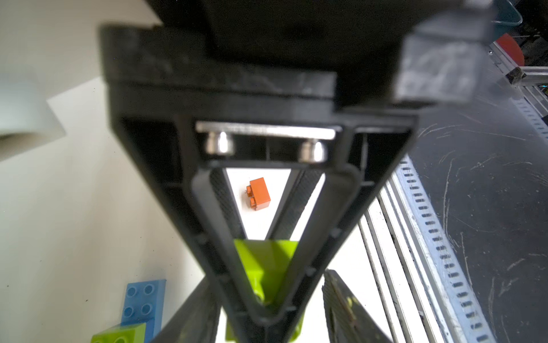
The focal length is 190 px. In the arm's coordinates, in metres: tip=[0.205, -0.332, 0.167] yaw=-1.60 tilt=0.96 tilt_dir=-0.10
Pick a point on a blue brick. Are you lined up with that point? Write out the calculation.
Blue brick: at (143, 303)
Spot straight below the gripper: (260, 279)
Error right in the image ~ -0.118 m
Error up in the image ~ -0.020 m
Image right, in the arm's axes = (cos(yaw), sin(yaw)) = (cos(-1.60), sin(-1.60)) = (-0.029, -1.000)
Image up, in the arm's axes = (-sin(yaw), cos(yaw)) = (1.000, -0.029)
Move = error right * image right + error up * image up = -0.118 * (-0.029, -1.000) + (-0.020) * (1.000, -0.029) = (-0.017, 0.119) m
New position = tip + move = (0.205, -0.332) + (-0.017, 0.119) = (0.188, -0.213) m
Length of the move = sqrt((-0.017)**2 + 0.119**2) = 0.120 m
Lined up (within 0.02 m)? 0.120 >= 0.02, so no
